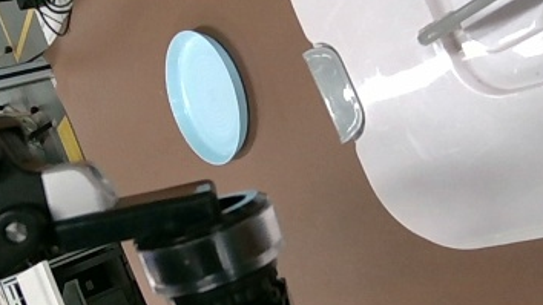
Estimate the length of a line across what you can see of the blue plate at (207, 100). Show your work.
True size ≈ 18.2 cm
Edge pixels: (188, 31), (225, 162)
Size in the image = √((225 − 188)² + (162 − 31)²) = 136 px
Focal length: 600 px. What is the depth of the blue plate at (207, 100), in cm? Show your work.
Depth = focal length × true size ÷ size in the image = 600 × 18.2 ÷ 136 = 80.3 cm
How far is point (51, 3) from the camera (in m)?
1.175
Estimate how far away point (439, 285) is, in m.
0.587
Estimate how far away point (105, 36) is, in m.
1.039
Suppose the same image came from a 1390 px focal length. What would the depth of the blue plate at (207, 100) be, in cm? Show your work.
Depth = focal length × true size ÷ size in the image = 1390 × 18.2 ÷ 136 = 186.0 cm
